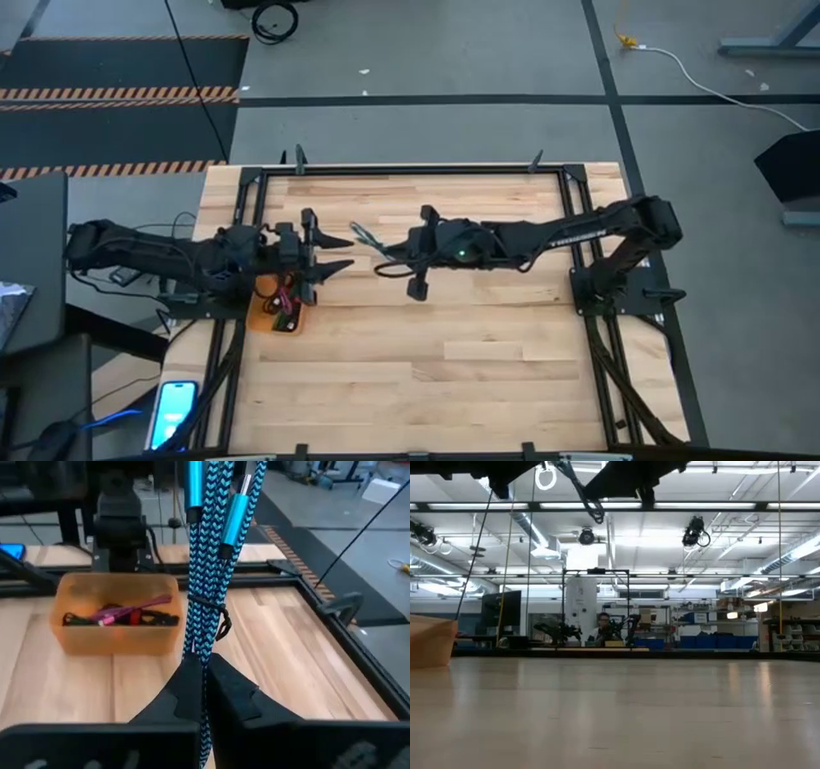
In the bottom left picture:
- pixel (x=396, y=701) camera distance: 0.42 m
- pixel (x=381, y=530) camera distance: 3.31 m
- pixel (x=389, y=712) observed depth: 0.42 m
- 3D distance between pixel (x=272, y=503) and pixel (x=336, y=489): 1.42 m
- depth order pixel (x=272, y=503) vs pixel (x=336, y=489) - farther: pixel (x=336, y=489)
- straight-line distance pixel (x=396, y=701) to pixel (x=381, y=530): 3.51 m
